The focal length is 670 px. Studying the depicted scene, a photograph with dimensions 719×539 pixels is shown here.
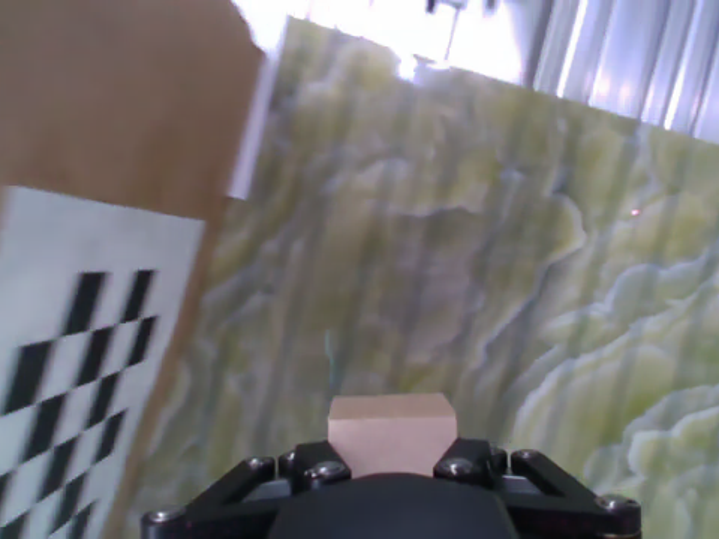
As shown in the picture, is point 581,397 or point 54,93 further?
point 581,397

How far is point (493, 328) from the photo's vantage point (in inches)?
18.84

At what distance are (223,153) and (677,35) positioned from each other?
0.33m

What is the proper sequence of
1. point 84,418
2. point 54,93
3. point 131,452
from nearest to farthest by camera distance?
point 54,93
point 84,418
point 131,452

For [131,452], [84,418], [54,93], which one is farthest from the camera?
[131,452]

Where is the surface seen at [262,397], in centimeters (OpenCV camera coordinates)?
(-6.8, 9.1, 48.6)

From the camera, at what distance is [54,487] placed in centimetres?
35.1

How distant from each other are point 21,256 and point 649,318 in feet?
1.31

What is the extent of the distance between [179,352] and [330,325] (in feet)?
0.35

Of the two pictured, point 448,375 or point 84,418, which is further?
point 448,375

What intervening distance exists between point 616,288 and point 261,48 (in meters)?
0.30

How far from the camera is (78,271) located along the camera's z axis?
297 mm

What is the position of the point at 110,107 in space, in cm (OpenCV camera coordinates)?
(-10.0, -6.5, 28.0)

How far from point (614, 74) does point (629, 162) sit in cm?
6.4

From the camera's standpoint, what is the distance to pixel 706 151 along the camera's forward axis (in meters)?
0.47

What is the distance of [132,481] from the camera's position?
48.5 cm

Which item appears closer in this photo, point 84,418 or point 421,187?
point 84,418

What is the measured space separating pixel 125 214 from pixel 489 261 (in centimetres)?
25.3

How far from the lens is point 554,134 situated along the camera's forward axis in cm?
47.2

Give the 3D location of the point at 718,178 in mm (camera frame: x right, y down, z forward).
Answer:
(256, -65, 469)

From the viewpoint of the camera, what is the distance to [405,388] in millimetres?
482

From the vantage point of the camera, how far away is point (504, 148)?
0.47m

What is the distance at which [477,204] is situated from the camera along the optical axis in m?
0.47
